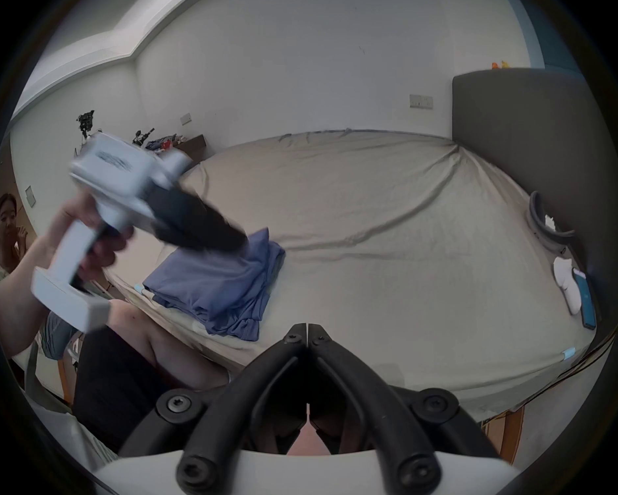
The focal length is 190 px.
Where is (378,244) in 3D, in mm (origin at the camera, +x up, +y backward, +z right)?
(5, -297, 115)

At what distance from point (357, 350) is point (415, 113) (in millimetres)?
1504

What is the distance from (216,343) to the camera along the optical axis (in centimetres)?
21.1

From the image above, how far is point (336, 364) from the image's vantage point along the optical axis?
66 millimetres

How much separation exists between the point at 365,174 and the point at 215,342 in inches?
21.64

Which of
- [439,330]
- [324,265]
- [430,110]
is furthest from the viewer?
[430,110]

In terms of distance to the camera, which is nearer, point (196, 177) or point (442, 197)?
point (442, 197)

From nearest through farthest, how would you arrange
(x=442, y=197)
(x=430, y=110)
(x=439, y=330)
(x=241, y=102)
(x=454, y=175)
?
(x=439, y=330) < (x=442, y=197) < (x=454, y=175) < (x=430, y=110) < (x=241, y=102)

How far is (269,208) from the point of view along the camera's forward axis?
448mm

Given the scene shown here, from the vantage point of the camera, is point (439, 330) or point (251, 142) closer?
point (439, 330)

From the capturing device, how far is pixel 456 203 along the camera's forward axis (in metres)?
0.351

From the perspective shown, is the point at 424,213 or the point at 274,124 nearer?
the point at 424,213

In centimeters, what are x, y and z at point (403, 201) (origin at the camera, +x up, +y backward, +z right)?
(10.6, -38.4, 21.6)

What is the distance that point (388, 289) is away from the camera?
0.760 ft

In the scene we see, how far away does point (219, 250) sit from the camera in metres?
0.167

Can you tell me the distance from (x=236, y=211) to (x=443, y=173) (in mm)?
654

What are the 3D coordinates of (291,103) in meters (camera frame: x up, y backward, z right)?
(1.124, -1.179, -0.137)

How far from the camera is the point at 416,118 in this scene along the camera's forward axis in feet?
3.241

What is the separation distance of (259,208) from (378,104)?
1.244 meters

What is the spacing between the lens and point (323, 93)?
106.9 centimetres

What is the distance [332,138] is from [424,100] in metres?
0.779

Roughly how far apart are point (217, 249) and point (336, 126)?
144.0cm

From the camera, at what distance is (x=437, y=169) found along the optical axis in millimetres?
506
